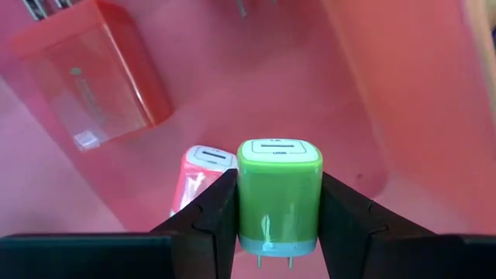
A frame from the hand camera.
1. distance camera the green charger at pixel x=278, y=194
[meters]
0.079 meters
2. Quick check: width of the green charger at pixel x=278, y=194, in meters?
0.027 meters
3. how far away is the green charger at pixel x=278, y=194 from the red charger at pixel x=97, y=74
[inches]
3.5 inches
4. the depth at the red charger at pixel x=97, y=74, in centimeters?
10.3 centimeters
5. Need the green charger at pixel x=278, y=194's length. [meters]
0.042 meters
